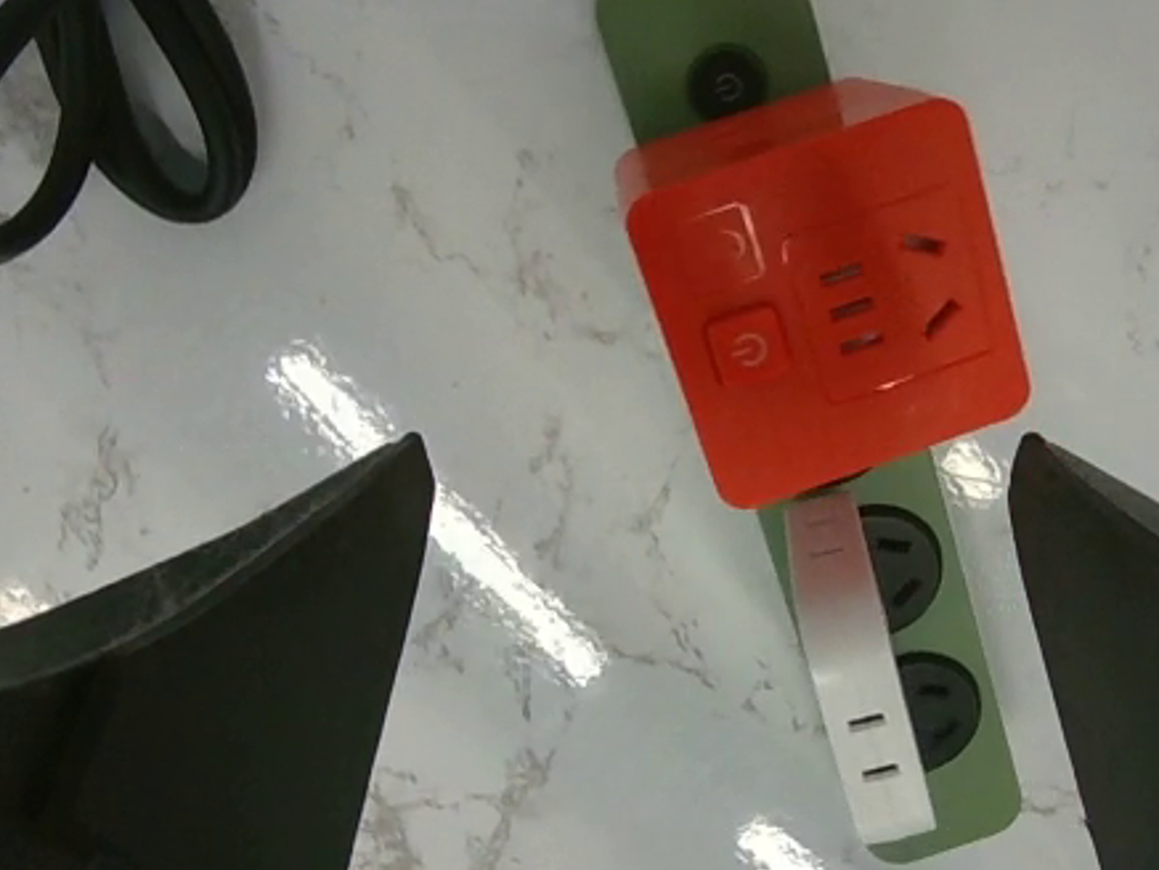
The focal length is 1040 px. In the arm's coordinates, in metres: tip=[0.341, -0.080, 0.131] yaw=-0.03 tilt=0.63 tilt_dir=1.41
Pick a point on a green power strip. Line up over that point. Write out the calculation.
Green power strip: pixel (709, 25)
Spot straight below the gripper: (702, 407)
Offset right in the picture: about 0.007 m
Offset up in the picture: about 0.064 m
Picture right, in the arm's axes = (cos(yaw), sin(yaw)) = (cos(-0.03), sin(-0.03)) = (1.000, -0.030)
Picture up, in the arm's axes = (-sin(yaw), cos(yaw)) = (0.030, 1.000)
Move = offset right * picture right + offset up * picture up = 0.007 * (1.000, -0.030) + 0.064 * (0.030, 1.000) = (0.009, 0.064) m
Goal = tip + move = (0.341, -0.080) + (0.009, 0.064) = (0.350, -0.016) m
Distance to move = sqrt(0.009^2 + 0.064^2) = 0.065 m
Lined up before moving (within 0.02 m)? 0.065 >= 0.02, so no
